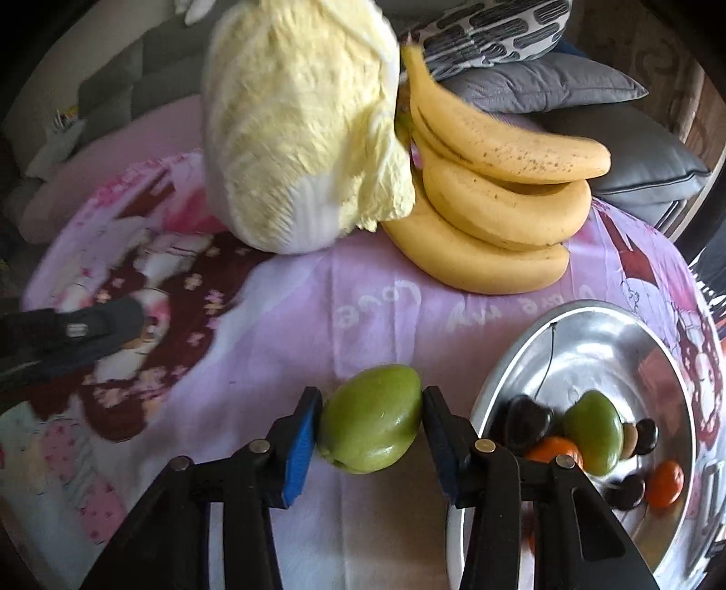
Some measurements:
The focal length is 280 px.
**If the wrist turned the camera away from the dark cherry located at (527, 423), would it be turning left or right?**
left

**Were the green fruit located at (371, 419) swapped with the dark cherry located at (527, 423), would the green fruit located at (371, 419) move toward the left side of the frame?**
no

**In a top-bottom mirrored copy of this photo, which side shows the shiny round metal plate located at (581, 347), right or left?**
right

